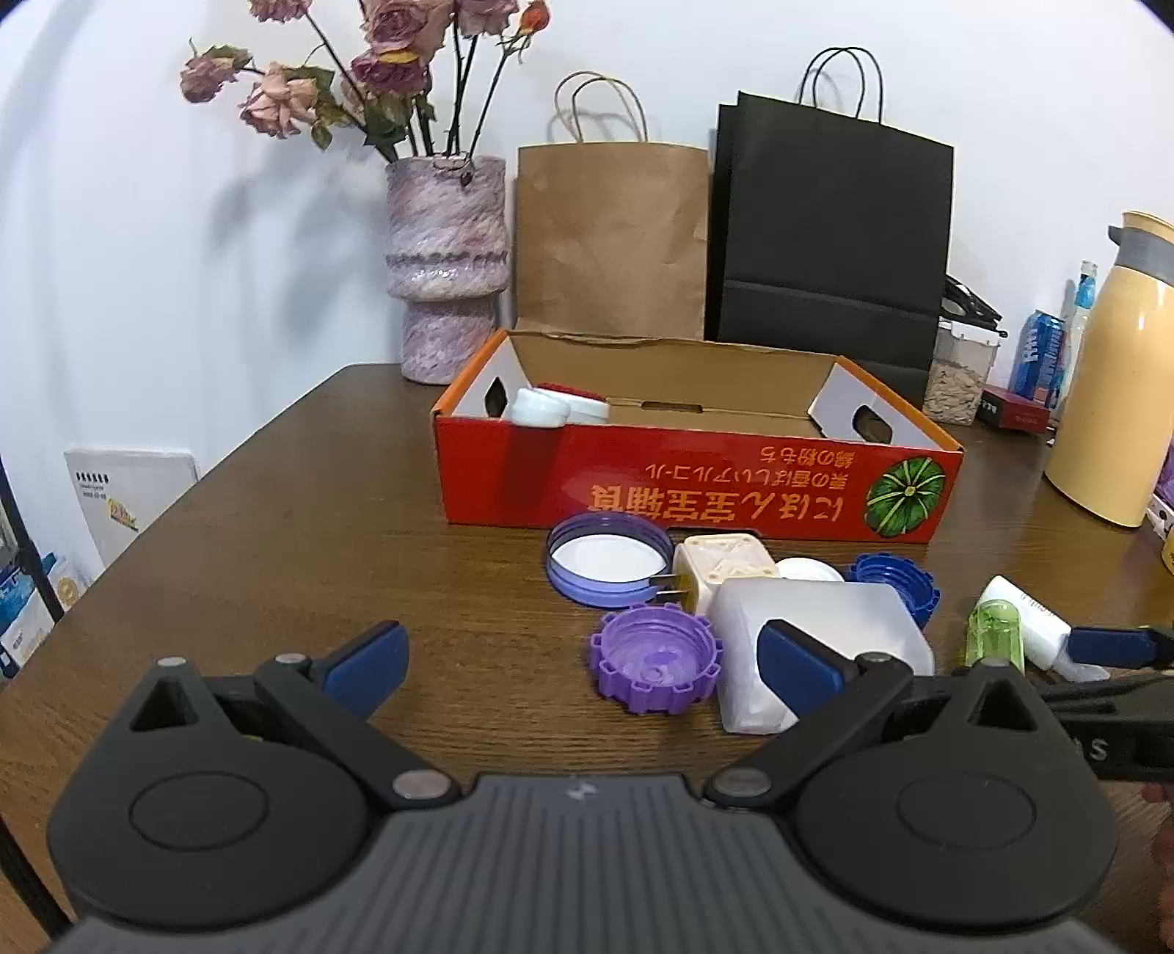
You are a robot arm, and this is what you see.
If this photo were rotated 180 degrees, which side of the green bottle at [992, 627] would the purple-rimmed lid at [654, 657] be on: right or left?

right

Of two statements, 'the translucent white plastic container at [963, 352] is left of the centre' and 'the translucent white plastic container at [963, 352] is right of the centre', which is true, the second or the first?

the second

